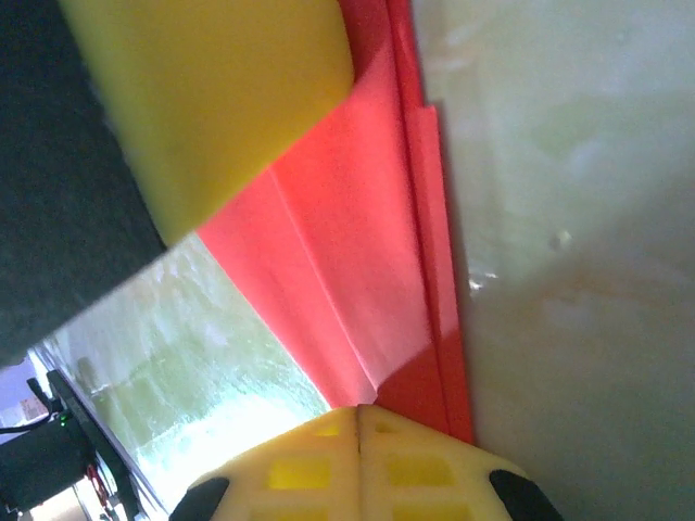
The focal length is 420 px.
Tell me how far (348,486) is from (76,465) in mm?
420

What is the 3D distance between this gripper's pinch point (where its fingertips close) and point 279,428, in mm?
41

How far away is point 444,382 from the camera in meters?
0.073

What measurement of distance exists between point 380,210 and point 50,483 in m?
0.436

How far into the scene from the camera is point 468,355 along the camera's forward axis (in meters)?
0.069

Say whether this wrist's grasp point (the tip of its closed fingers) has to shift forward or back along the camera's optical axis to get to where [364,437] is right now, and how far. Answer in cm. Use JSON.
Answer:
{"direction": "back", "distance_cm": 1.8}

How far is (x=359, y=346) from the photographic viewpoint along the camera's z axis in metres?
0.084

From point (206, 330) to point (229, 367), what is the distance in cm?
1.5

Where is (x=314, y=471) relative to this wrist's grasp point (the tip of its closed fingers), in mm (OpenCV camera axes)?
(-8, 0, -21)

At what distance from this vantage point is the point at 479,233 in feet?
0.203

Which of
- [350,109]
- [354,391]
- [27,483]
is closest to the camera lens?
[350,109]

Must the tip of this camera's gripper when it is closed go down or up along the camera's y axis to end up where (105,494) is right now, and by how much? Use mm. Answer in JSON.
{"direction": "down", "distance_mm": 173}

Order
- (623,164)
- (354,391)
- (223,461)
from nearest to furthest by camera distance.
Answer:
(623,164) < (354,391) < (223,461)

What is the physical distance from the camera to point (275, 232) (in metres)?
0.093

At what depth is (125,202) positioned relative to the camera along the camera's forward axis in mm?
46

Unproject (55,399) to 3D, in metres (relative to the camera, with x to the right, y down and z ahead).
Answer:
(-0.309, 0.146, 0.439)

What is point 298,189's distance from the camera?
3.24 inches

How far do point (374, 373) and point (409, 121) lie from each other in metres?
0.048

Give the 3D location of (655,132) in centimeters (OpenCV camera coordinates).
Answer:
(3.2, -1.4, 4.4)

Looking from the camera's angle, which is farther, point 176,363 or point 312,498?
point 176,363

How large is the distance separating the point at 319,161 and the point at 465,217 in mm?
29

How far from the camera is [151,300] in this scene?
0.170 metres

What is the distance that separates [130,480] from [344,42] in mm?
382

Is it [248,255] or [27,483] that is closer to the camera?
[248,255]

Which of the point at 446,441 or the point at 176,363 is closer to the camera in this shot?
the point at 446,441

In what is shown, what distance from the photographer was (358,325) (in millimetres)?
82

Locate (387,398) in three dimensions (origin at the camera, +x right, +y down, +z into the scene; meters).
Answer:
(0.007, 0.027, 0.084)
